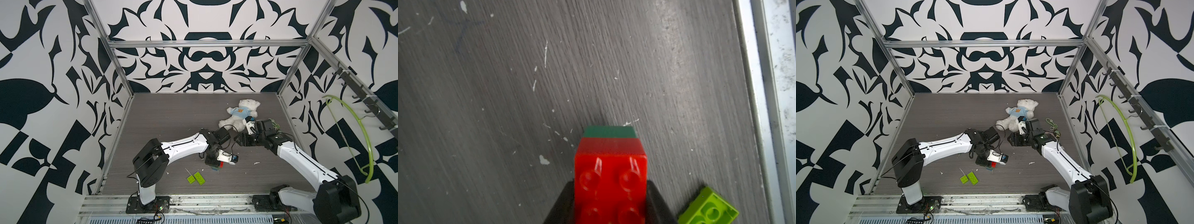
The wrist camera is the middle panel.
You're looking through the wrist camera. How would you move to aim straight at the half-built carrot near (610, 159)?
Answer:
Right: 0.2 centimeters and up: 3.4 centimeters
